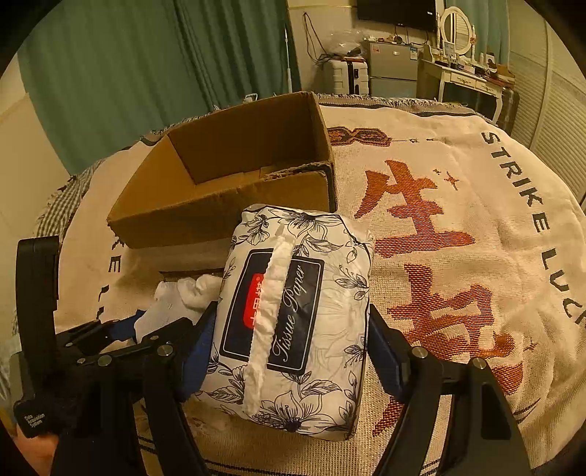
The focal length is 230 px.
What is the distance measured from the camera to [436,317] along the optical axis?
176 mm

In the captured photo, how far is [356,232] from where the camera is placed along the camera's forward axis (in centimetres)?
11.3

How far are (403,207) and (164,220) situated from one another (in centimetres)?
26.0

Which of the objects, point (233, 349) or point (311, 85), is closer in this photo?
point (233, 349)

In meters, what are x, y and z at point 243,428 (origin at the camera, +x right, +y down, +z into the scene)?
(-0.042, 0.153, 0.140)

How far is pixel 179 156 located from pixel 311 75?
6.170ft

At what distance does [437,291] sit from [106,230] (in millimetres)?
530

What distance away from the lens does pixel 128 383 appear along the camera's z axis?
5.6 centimetres

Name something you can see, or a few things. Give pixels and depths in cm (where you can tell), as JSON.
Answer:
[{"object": "cream blanket", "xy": [458, 237], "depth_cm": 22.3}, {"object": "dressing table", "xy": [464, 73]}, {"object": "flower-printed tissue paper pack", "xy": [297, 315], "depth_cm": 9.2}, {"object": "suitcase", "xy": [344, 76], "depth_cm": 123.6}]

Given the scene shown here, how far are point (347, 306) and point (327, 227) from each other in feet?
0.133

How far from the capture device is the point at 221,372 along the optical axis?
0.272 feet

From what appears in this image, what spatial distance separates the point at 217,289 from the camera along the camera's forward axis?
193mm

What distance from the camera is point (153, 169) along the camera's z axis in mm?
240

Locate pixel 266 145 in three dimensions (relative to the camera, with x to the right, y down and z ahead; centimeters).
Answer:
(-3.8, -14.4, 30.3)

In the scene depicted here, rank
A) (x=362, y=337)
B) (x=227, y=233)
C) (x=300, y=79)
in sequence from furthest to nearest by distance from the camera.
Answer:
(x=300, y=79), (x=227, y=233), (x=362, y=337)

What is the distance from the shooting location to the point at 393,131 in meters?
0.345

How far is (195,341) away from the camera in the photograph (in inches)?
3.02

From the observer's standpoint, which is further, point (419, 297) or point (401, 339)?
point (419, 297)
